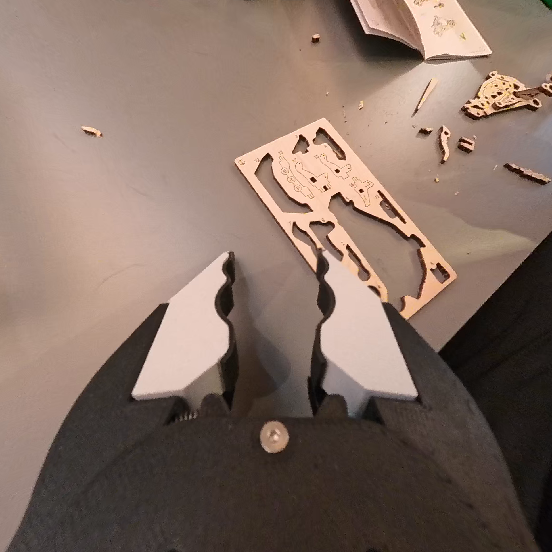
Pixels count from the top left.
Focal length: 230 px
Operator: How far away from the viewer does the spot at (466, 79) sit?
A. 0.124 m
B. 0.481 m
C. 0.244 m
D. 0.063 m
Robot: C
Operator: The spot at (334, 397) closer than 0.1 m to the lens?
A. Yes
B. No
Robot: A
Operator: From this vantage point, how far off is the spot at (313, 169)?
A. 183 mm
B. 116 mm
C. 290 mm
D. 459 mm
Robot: A
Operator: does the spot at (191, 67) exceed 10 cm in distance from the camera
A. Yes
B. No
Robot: A
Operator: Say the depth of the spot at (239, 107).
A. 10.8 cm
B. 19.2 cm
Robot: B
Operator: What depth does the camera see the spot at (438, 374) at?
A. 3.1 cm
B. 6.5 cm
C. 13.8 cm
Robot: B
